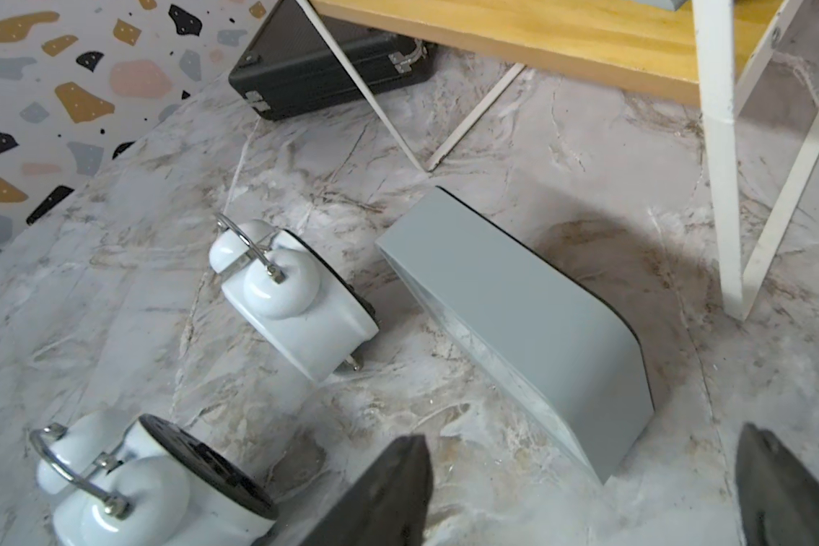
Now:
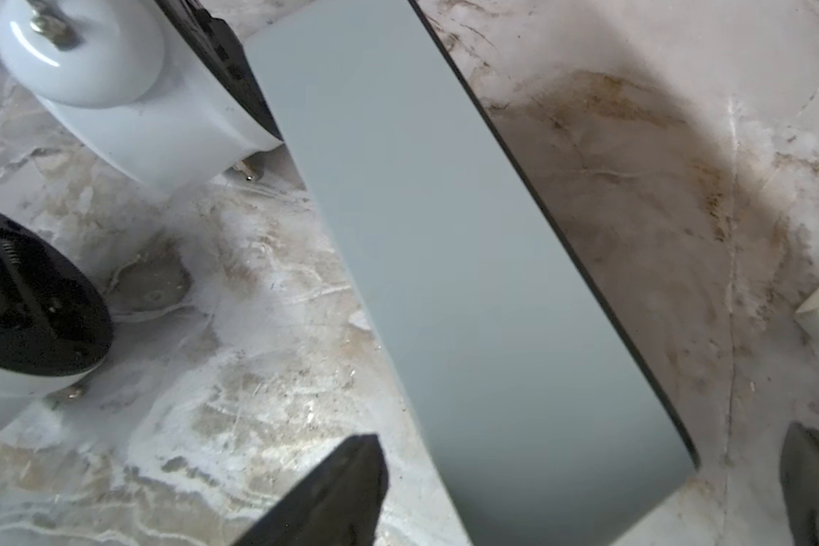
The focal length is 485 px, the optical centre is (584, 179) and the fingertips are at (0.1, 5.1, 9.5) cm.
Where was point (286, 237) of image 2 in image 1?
[386, 398]
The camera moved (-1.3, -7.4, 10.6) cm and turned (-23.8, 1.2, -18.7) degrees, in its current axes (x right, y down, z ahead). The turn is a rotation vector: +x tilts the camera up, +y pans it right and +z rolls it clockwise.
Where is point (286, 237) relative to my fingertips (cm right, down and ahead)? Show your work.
Same point in image 1: (386, 398)
Lens distortion: small, but non-square pixels can throw off triangulation
Depth by eye ≈ 21.5 cm
Right of the camera ≈ -13.2 cm
Down from the camera ≈ 2.4 cm
Offset = (right, down, depth) - fingertips = (-13.2, 2.4, 21.5) - (0.1, 5.1, 9.5) = (-13.3, -2.7, 12.0) cm
Between the fingers? no
